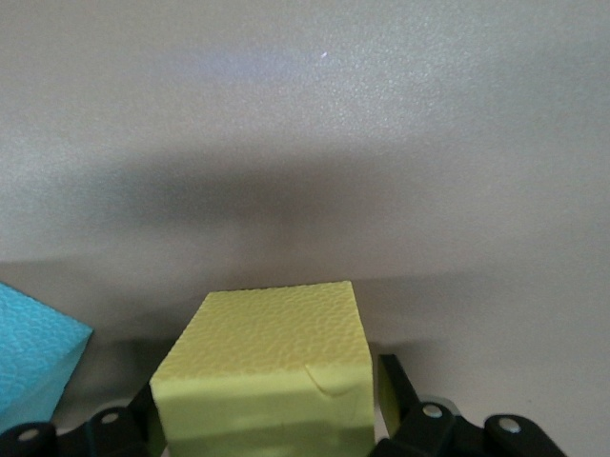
- How much distance separates the camera from the yellow block at (268,382)?
A. 9.7 cm
B. 15.8 cm
C. 26.0 cm
D. 5.9 cm
- A.
